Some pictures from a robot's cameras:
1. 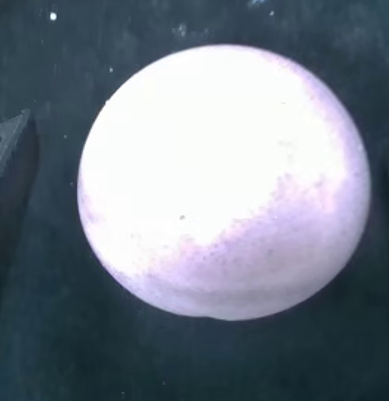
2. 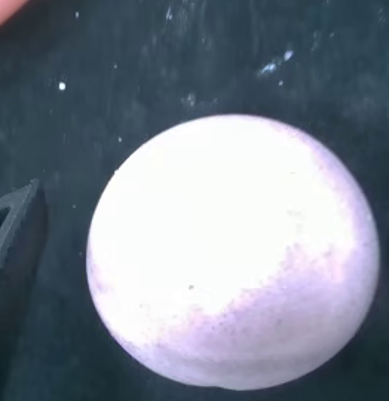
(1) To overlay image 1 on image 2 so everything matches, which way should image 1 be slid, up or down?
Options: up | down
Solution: down
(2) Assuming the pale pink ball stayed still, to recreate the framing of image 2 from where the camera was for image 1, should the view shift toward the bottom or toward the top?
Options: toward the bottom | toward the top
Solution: toward the top
